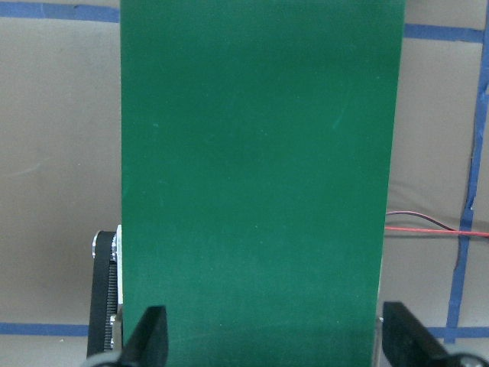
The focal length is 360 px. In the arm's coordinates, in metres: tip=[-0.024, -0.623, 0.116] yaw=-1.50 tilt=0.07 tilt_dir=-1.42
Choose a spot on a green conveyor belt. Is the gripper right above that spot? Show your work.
Green conveyor belt: at (258, 102)
Going straight down, the gripper lands at: (261, 274)
Error right in the image ≈ 0.000 m
Error up in the image ≈ 0.097 m
Image right, in the arm's axes = (cos(yaw), sin(yaw)) = (cos(-1.50), sin(-1.50)) = (0.071, -0.997)
Image up, in the arm's axes = (-sin(yaw), cos(yaw)) = (0.997, 0.071)
Move = error right * image right + error up * image up = 0.000 * (0.071, -0.997) + 0.097 * (0.997, 0.071) = (0.097, 0.007) m
Target = tip + move = (-0.024, -0.623) + (0.097, 0.007) = (0.073, -0.616) m
Distance to move = sqrt(0.097^2 + 0.007^2) = 0.097 m
Lined up (within 0.02 m)? 0.097 >= 0.02, so no
